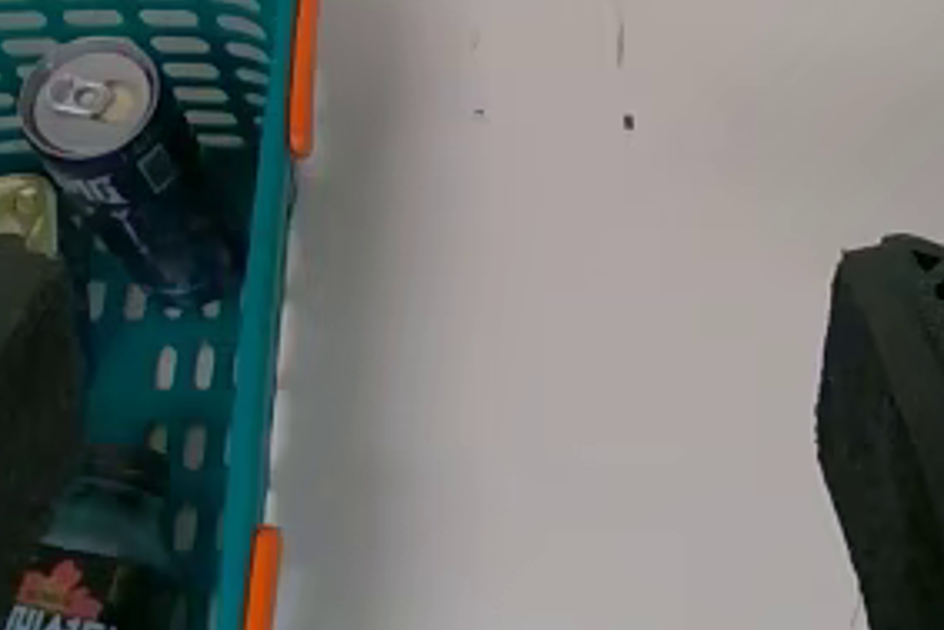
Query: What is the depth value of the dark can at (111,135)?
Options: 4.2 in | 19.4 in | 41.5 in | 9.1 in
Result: 19.4 in
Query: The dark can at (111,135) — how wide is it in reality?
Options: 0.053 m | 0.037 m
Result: 0.053 m
